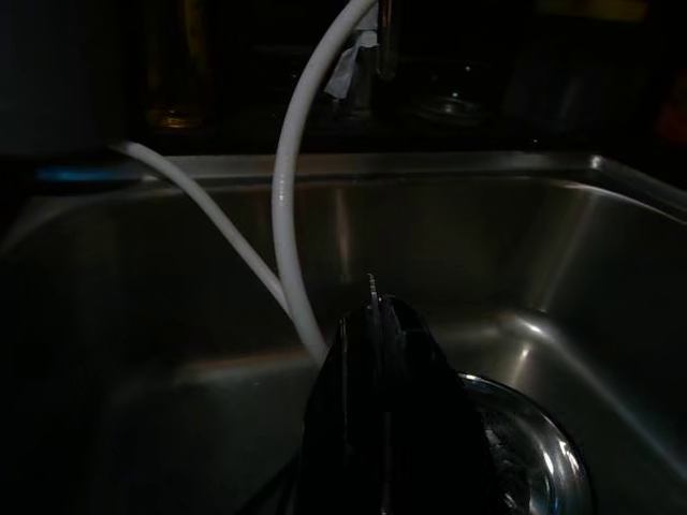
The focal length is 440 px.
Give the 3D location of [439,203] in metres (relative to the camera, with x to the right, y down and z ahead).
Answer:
(0.088, -0.041, 0.403)

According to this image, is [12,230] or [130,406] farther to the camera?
[130,406]

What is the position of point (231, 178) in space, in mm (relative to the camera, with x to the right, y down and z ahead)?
(-90, -55, 345)

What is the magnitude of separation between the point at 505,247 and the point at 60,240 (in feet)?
1.26

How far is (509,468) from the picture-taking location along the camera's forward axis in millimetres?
310

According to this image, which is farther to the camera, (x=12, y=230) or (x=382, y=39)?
(x=382, y=39)

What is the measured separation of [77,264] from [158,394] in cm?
13.8

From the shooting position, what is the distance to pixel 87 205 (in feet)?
0.98

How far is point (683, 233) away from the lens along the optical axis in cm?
36.2

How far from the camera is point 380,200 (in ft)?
1.26

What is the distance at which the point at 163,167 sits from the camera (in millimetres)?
314

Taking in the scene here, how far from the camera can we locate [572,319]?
17.46 inches

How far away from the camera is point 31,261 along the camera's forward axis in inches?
10.16

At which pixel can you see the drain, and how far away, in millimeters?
(536, 460), 308 millimeters

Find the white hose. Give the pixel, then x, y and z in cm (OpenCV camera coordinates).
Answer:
(286, 235), at (-2.9, -0.6, 21.5)

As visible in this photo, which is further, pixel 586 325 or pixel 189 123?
pixel 586 325

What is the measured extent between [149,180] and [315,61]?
164 mm

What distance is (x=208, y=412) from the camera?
1.203 feet

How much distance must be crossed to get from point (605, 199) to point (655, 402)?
190 millimetres
